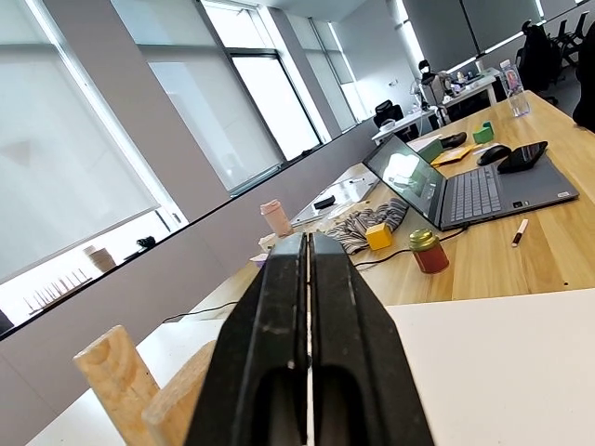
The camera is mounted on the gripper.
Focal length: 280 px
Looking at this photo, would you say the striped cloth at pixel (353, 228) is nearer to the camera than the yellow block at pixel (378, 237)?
No

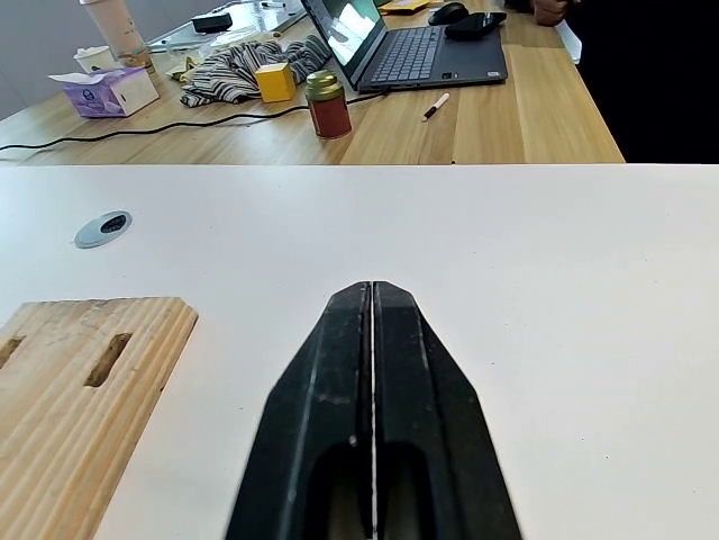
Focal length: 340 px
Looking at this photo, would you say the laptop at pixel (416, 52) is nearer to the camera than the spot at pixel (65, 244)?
No

